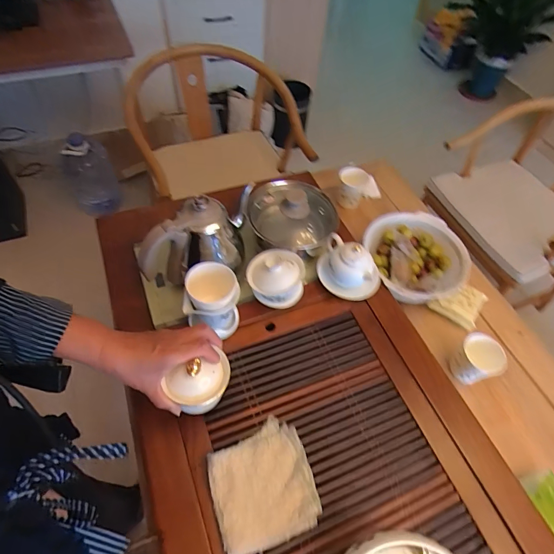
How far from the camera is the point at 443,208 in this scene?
4.611 ft

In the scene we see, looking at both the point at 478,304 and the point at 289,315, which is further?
the point at 478,304

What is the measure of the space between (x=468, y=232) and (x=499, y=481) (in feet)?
3.31

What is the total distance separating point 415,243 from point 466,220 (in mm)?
676

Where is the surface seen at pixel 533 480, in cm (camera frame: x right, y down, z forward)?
(39.0, 31.0, 56.6)

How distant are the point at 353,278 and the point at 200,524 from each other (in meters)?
0.43

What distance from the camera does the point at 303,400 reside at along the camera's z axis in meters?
0.58

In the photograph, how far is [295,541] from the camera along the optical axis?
1.546ft

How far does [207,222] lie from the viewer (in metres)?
0.59

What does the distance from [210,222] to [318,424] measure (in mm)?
351

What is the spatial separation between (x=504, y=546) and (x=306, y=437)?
0.29 metres

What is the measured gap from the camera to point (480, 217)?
1333mm

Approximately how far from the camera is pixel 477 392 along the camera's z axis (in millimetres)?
695

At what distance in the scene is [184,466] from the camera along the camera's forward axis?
499 millimetres

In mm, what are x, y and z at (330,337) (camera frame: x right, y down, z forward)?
(91, 104, 641)

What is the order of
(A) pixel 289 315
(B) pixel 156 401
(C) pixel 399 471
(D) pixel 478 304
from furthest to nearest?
(D) pixel 478 304
(A) pixel 289 315
(C) pixel 399 471
(B) pixel 156 401

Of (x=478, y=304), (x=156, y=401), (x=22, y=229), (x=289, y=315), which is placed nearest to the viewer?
(x=156, y=401)

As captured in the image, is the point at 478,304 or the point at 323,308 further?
the point at 478,304

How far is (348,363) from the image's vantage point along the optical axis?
61.8cm

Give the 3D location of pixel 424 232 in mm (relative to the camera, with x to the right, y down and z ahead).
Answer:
(311, -93, 788)

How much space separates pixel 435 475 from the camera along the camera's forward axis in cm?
53.0

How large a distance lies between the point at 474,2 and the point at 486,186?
1.60 meters

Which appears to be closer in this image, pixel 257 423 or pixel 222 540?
pixel 222 540
